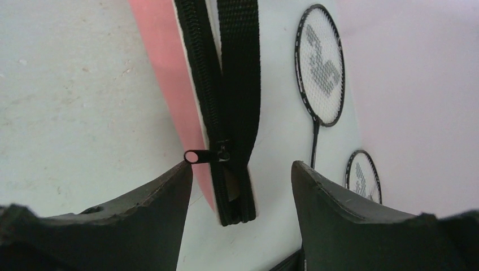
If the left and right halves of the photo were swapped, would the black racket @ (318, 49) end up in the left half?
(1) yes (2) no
1

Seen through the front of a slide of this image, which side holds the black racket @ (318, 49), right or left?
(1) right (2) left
1

